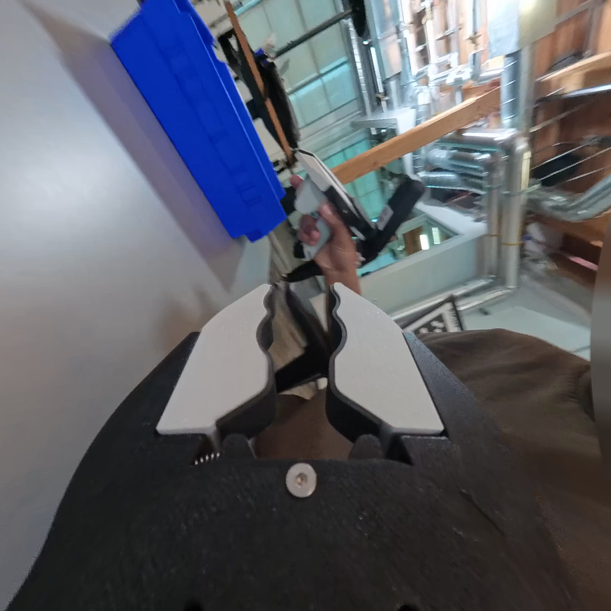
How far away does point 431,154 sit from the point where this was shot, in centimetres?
Depth: 365.1 centimetres.
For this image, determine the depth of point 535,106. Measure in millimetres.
Around 2412 millimetres.
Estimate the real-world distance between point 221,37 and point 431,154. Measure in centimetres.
They're about 326.6 centimetres apart.
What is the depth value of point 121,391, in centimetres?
It's about 15.4 centimetres away.
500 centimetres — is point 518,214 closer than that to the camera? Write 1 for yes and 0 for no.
1
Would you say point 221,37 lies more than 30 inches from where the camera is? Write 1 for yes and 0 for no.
1
